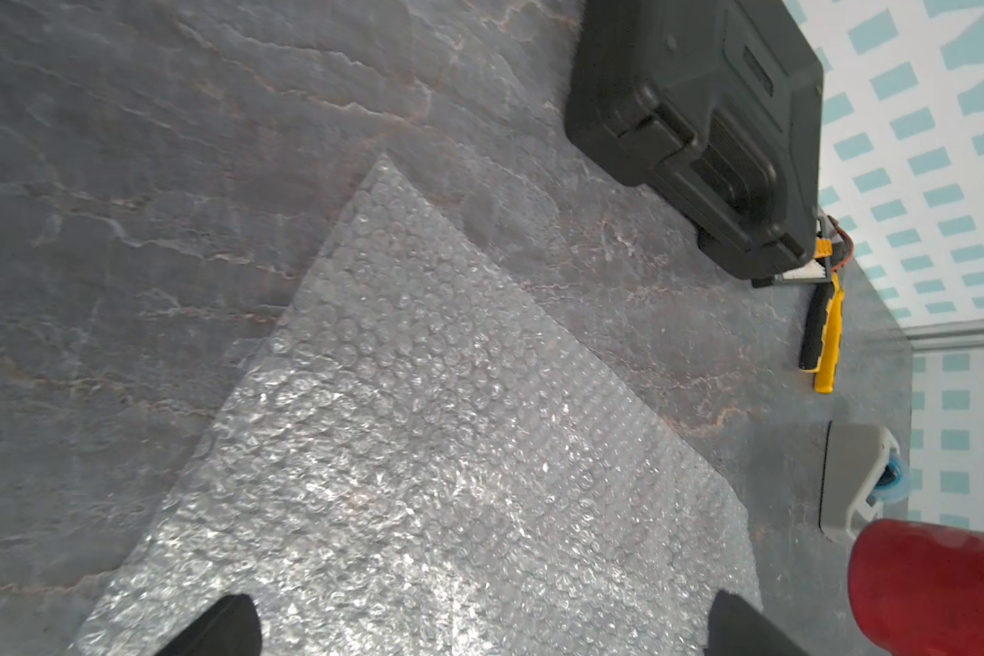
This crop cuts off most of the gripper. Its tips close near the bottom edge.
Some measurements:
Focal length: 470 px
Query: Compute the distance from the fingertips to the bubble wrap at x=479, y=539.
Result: About 15.0 centimetres.
